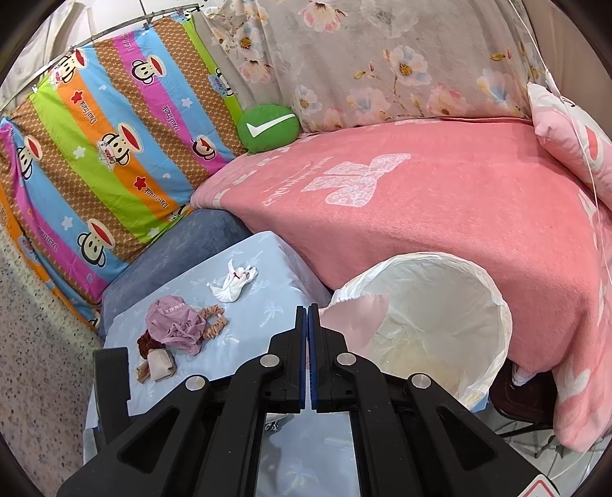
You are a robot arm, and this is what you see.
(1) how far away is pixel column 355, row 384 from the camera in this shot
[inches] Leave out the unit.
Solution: 2.6
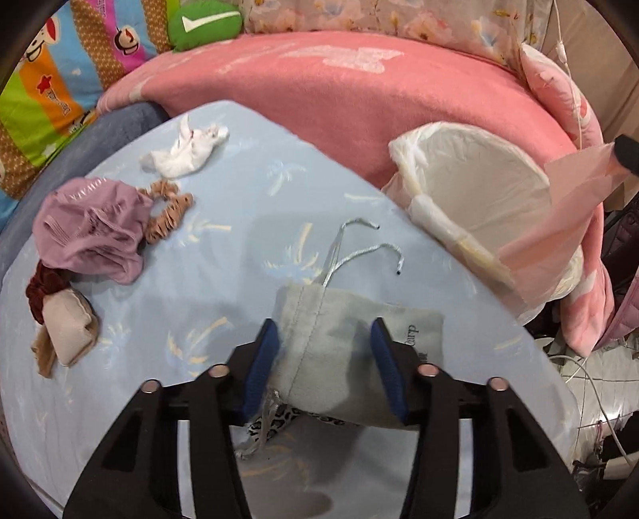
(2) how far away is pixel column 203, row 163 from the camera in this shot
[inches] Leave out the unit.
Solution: 8.7
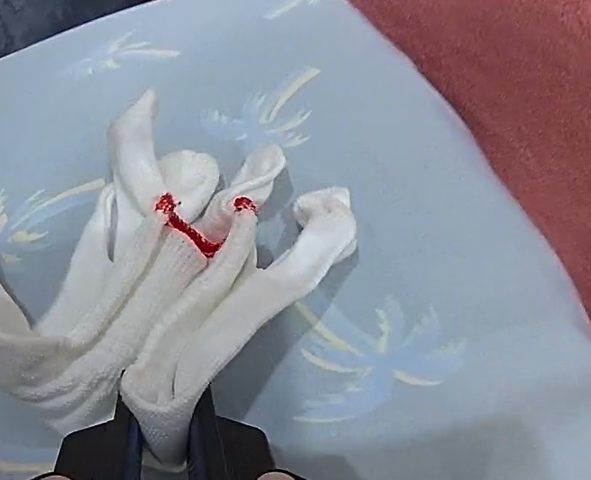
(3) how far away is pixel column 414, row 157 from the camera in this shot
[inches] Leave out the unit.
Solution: 6.6
